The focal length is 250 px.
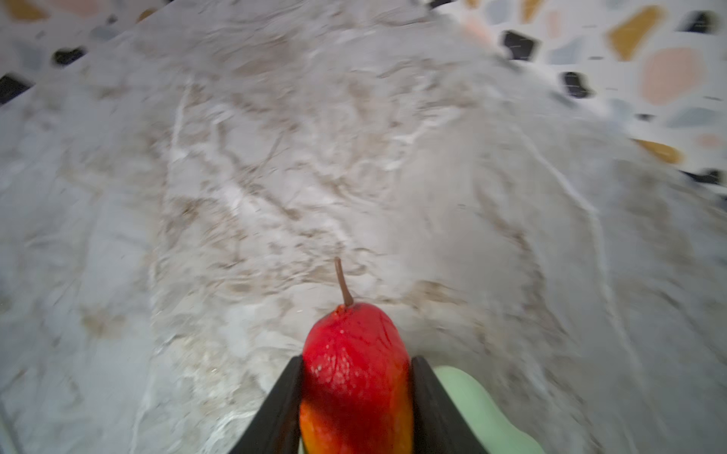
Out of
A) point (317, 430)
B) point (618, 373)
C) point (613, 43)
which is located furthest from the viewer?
point (613, 43)

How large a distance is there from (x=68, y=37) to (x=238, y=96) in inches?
13.26

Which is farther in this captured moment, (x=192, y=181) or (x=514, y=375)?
(x=192, y=181)

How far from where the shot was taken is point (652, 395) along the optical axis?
249 mm

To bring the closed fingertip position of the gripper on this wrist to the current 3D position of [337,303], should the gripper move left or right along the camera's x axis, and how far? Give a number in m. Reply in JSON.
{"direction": "left", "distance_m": 0.022}

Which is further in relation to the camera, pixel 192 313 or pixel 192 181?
pixel 192 181

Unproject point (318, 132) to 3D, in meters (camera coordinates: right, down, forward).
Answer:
(-0.055, -0.119, 0.350)

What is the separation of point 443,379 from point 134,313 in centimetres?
32.4

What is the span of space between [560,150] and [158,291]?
522mm

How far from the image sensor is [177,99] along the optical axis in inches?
14.54

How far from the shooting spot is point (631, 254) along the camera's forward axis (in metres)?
0.293

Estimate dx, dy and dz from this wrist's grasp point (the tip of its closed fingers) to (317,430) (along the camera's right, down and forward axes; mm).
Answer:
(-12, 10, -14)

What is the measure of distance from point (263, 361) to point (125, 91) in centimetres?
41.6

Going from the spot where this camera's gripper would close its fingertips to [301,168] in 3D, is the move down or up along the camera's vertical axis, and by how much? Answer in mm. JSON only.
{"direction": "up", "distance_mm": 119}

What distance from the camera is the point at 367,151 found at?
34.0 centimetres

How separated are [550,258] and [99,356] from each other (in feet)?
1.646

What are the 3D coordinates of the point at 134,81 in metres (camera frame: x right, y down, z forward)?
(-0.335, -0.202, 0.381)

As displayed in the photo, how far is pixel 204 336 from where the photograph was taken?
0.271 meters

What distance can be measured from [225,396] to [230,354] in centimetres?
3.6

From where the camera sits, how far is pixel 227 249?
30.0cm

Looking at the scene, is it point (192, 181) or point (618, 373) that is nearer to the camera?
point (618, 373)

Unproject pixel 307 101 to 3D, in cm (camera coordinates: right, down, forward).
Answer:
(-7.3, -16.6, 36.6)

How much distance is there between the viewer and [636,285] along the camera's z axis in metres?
0.282

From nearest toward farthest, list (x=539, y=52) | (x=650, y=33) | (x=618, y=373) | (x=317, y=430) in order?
1. (x=317, y=430)
2. (x=618, y=373)
3. (x=650, y=33)
4. (x=539, y=52)

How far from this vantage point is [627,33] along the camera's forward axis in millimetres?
303

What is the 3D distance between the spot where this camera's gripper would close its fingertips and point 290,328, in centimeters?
19.9

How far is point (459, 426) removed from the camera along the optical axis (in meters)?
0.062
